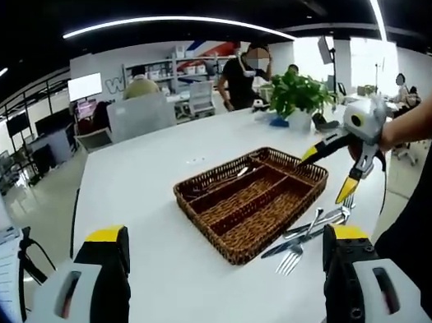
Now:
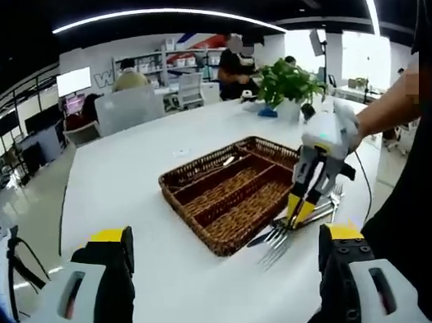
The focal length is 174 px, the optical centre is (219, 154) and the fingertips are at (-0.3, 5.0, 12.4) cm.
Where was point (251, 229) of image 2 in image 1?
[265, 239]
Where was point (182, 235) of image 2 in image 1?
[197, 244]
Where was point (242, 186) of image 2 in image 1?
[256, 197]
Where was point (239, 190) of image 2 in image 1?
[254, 201]
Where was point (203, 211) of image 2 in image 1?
[219, 221]
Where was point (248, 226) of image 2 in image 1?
[262, 236]
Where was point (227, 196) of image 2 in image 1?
[242, 207]
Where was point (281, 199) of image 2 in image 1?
[293, 210]
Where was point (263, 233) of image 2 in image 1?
[277, 244]
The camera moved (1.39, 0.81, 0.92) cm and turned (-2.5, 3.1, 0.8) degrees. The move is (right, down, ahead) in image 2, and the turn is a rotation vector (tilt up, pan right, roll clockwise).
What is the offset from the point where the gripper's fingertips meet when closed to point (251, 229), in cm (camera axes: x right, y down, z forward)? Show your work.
Same point in image 1: (265, 239)
Lens distortion: too large to triangulate
Depth ≈ 28.1 cm
Right of the camera ≈ 5.6 cm
Down from the camera ≈ 13.1 cm
Offset = (right, down, depth) - fingertips = (5.6, 13.1, 28.1) - (-0.3, 5.0, 12.4) = (5.9, 8.1, 15.7) cm
Would the fingertips close on that exact spot? no
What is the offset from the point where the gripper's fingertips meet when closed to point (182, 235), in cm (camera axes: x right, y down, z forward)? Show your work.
Same point in image 1: (197, 244)
Lens distortion: too large to triangulate
Depth ≈ 30.8 cm
Right of the camera ≈ -7.2 cm
Down from the camera ≈ 15.7 cm
Offset = (right, down, depth) - fingertips = (-7.2, 15.7, 30.8) - (-0.3, 5.0, 12.4) = (-6.9, 10.7, 18.4) cm
Would the fingertips close on that exact spot? no
